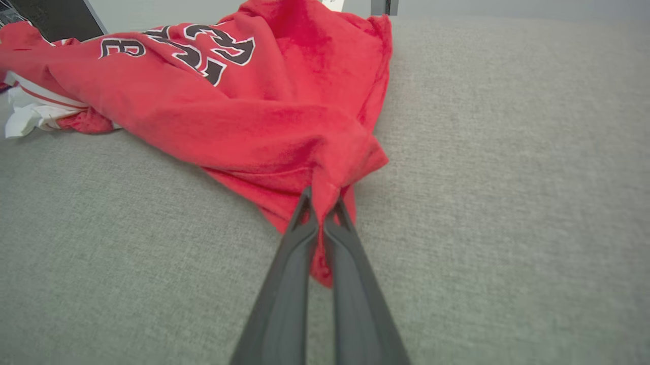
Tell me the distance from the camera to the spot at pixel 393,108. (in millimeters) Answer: 172
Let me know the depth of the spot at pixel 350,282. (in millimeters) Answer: 64
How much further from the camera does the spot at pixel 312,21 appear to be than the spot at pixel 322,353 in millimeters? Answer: 122
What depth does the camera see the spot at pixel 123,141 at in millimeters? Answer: 187
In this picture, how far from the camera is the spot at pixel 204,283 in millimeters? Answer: 114
